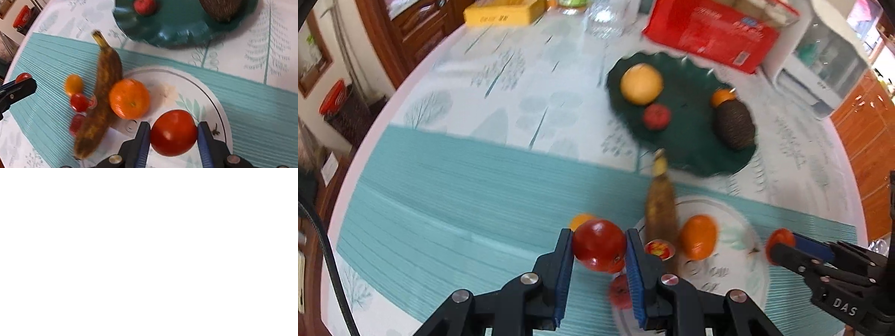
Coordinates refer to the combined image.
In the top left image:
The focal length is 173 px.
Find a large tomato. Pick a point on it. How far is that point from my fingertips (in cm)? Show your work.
Where the fingertips would meet: pixel (175, 128), depth ≈ 12.9 cm
Large tomato: pixel (173, 132), depth ≈ 11.3 cm
Ahead = object depth − fingertip depth = 11.3 − 12.9 = -1.6 cm
Right of the fingertips ≈ -0.1 cm
Down from the fingertips ≈ -0.2 cm
Straight-line distance = √(ahead² + right² + down²) = √((-1.6)² + (-0.1)² + (-0.2)²) = 1.6 cm
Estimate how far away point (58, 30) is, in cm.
34.0
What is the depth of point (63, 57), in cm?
29.1
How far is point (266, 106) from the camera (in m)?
0.175
